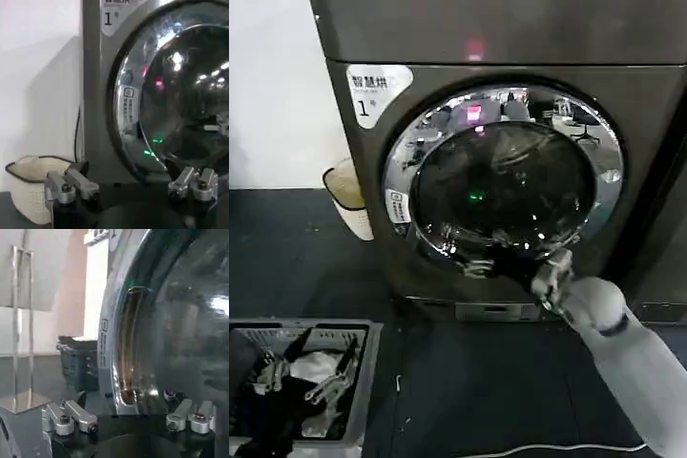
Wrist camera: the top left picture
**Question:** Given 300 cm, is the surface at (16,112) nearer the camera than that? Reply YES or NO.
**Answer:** YES

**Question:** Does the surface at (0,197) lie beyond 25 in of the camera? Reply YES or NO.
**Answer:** YES

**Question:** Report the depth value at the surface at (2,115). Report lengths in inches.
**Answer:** roughly 52.2 in

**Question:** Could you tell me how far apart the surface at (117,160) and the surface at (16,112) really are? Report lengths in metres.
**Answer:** roughly 0.995 m

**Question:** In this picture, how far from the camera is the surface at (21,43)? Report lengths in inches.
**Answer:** roughly 51.9 in

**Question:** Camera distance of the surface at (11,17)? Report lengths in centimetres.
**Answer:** roughly 130.9 cm

